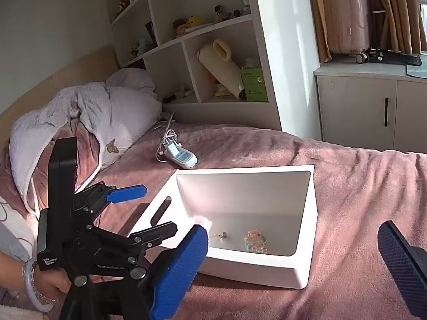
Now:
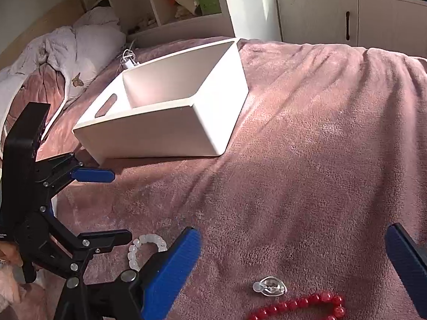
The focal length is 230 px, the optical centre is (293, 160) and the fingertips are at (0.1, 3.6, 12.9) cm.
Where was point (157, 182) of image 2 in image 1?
[241, 311]
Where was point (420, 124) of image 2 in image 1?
out of view
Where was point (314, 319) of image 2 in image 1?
out of view
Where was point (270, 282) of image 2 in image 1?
out of view
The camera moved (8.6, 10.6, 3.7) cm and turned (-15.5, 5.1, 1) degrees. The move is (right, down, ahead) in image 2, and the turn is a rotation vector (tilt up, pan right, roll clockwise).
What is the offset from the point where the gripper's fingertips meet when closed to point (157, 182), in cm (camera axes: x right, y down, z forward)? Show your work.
Match in image 1: (241, 311)
Lens distortion: too large to triangulate
Depth ≈ 27.1 cm
Right of the camera ≈ -18.4 cm
Down from the camera ≈ 2.9 cm
From the fingertips = (right, down, depth) - fingertips = (-18.4, 2.9, 27.1) - (0.1, 3.6, 12.9) = (-18.5, -0.7, 14.2) cm
Would closing now pinch that exact spot? no
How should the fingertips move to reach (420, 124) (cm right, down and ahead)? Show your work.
Match in image 1: out of view, so can't triangulate
Depth ≈ 25.9 cm
Right of the camera ≈ 16.1 cm
Down from the camera ≈ -4.7 cm
From the fingertips = (right, down, depth) - fingertips = (16.1, -4.7, 25.9) - (0.1, 3.6, 12.9) = (16.0, -8.3, 13.0) cm
Would closing now pinch that exact spot? no
